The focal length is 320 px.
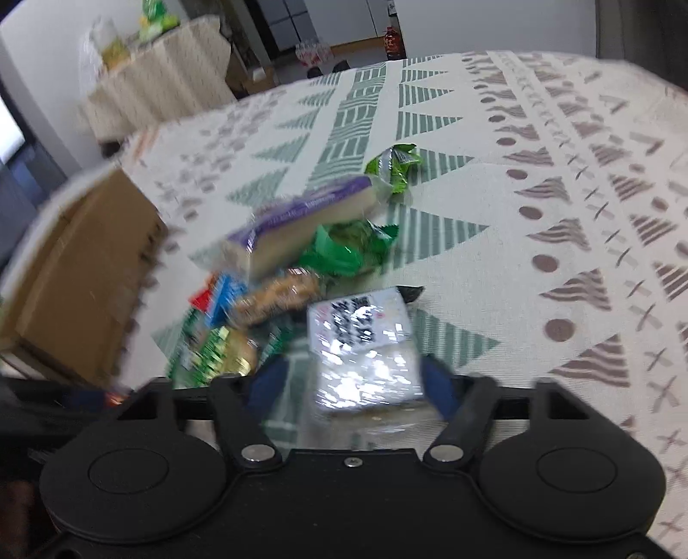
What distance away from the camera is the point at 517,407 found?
7.8 centimetres

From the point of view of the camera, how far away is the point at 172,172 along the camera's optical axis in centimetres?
46.5

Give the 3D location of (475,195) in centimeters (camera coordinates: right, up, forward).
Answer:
(9.1, 6.5, 21.9)

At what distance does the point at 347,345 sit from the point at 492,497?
0.305ft

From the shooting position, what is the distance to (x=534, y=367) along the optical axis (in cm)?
13.5

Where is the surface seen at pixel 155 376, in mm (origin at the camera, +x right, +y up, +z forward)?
(-148, -70, 201)

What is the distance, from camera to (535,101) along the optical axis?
0.275m

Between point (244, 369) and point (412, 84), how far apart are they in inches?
15.98

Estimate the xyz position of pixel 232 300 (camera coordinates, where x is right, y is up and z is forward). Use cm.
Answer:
(-6.7, -1.0, 17.1)

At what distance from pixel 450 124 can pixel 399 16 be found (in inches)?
47.38

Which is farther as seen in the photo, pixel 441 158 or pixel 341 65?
pixel 341 65

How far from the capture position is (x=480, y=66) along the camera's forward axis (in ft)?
1.188

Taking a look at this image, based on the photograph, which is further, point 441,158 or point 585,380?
point 441,158

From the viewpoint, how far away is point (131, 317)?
0.804 ft

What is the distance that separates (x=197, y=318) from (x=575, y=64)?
578 mm

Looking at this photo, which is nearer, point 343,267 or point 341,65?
point 343,267

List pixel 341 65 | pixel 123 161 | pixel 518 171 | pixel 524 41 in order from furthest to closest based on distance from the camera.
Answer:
1. pixel 341 65
2. pixel 524 41
3. pixel 123 161
4. pixel 518 171

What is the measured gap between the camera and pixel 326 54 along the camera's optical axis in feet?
6.622

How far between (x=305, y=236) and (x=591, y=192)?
0.214m

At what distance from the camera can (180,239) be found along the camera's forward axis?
0.296 metres

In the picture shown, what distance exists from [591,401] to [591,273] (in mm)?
80

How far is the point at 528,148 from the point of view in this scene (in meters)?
0.234

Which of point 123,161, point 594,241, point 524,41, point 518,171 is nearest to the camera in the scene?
point 594,241
